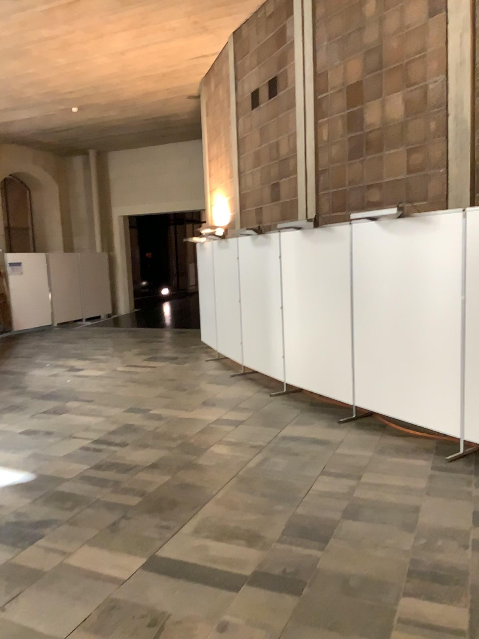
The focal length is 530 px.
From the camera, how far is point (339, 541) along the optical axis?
306 centimetres

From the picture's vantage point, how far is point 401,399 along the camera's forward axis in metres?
4.82

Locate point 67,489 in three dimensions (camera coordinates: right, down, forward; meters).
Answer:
(-1.25, 1.29, 3.87)

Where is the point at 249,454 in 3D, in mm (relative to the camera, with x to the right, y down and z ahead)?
(91, 1173, 4398)

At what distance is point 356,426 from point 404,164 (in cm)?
247

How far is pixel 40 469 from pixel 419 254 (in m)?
3.57

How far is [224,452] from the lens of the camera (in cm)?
448

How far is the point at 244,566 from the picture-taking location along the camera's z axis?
2.87 m

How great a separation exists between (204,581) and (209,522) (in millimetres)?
595

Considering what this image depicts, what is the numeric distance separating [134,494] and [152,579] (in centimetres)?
101

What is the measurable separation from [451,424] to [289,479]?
4.77 ft

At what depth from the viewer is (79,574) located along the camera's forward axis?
2857 millimetres

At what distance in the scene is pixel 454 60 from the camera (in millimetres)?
4281

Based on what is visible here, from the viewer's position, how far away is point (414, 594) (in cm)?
257

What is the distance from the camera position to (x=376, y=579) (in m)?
2.70

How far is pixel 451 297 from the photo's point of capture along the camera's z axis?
4.20m

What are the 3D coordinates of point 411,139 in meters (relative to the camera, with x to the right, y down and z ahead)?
(1.57, -1.56, 4.82)
